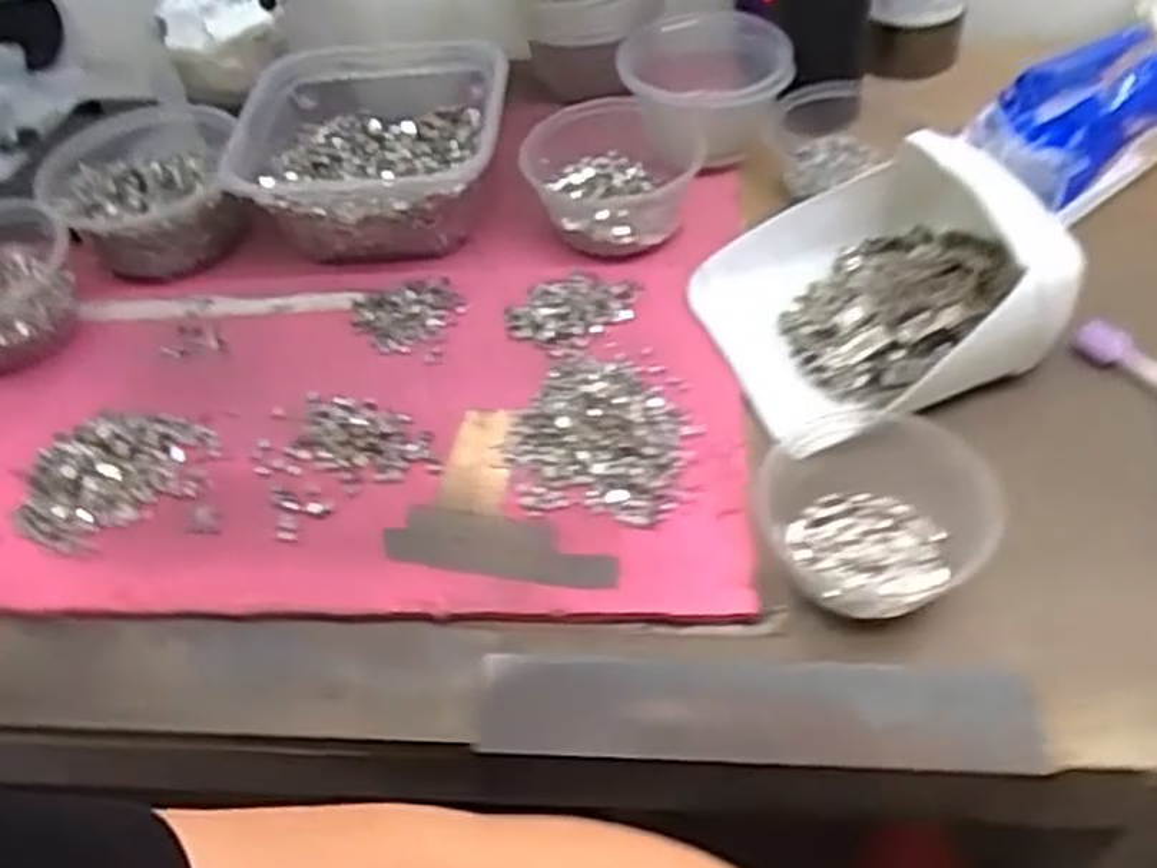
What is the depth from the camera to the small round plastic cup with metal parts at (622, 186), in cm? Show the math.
Edge pixels: (518, 162), (703, 162)
True size across the view ≈ 12.1 cm
Apparent size = 703 − 518 = 185 px
Focal length ≈ 1040 px
Depth = focal length × true size / apparent size = 1040 × 12.1 / 185 = 68.0 cm
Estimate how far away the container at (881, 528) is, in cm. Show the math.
Edge pixels: (757, 515), (1007, 515)
True size across the view ≈ 12.3 cm
Apparent size = 1007 − 757 = 250 px
Depth = focal length × true size / apparent size = 1040 × 12.3 / 250 = 51.2 cm
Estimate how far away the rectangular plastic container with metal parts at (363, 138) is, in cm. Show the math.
Edge pixels: (223, 151), (494, 151)
True size across the view ≈ 18.6 cm
Apparent size = 494 − 223 = 271 px
Depth = focal length × true size / apparent size = 1040 × 18.6 / 271 = 71.4 cm
